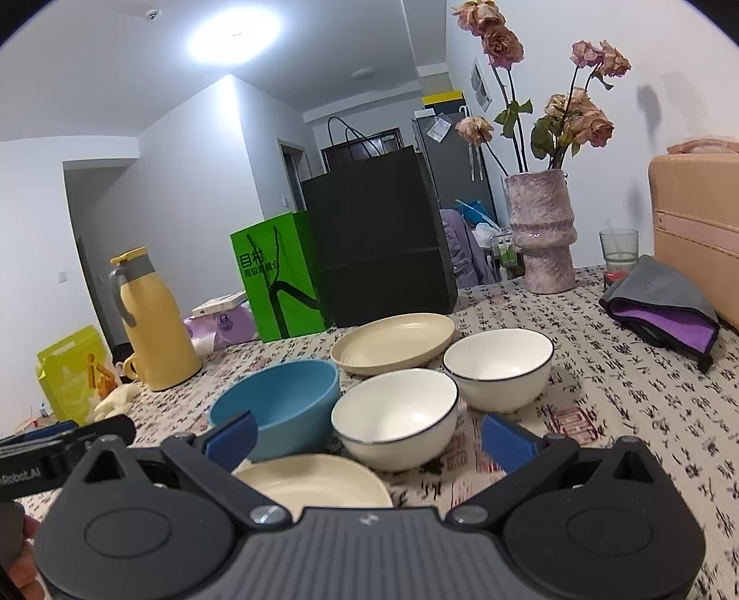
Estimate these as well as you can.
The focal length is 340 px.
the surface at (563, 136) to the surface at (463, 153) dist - 2.81m
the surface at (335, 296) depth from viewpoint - 0.74m
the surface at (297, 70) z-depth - 2.89m
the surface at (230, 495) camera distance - 0.06m
